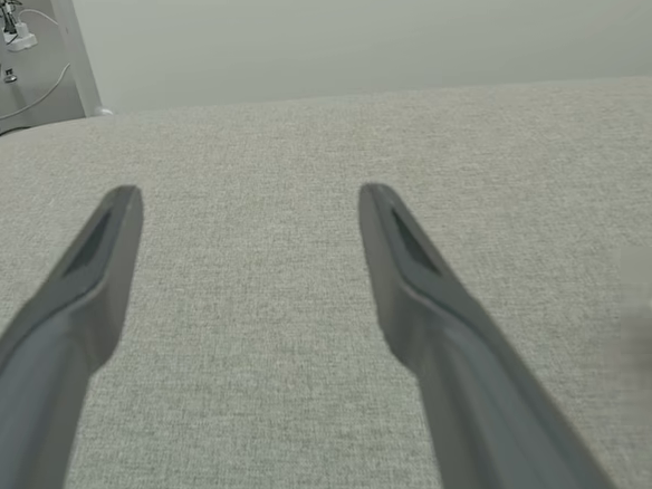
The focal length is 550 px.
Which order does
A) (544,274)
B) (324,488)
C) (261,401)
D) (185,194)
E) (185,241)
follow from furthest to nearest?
1. (185,194)
2. (185,241)
3. (544,274)
4. (261,401)
5. (324,488)

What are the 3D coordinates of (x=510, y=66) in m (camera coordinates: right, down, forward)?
(0.227, -0.222, 0.694)

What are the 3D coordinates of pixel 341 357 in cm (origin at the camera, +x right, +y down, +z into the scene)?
(0.6, 4.8, 24.8)

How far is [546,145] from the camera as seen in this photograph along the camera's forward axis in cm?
36.4

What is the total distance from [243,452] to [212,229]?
13.2 cm

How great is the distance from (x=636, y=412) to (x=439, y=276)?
0.590ft

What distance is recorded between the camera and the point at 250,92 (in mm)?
708

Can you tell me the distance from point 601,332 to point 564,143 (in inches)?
6.06

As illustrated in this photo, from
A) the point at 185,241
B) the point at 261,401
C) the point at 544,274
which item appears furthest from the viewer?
the point at 185,241

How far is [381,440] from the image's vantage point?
0.222 meters

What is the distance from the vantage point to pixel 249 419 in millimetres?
228

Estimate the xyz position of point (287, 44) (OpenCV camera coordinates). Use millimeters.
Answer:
(-46, -253, 663)

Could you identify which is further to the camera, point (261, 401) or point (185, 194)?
point (185, 194)

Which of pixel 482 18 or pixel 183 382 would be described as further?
pixel 482 18

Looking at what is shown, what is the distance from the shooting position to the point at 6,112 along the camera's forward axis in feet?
4.299

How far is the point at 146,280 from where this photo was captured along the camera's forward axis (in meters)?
0.283

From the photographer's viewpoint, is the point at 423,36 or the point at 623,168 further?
the point at 423,36

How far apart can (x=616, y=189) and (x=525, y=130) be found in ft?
0.254

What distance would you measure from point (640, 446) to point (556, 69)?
58.4 cm

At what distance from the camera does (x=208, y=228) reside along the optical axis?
0.313 metres

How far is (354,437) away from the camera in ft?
0.730

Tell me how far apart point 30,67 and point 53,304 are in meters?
1.802

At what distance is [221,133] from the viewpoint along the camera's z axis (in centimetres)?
40.5
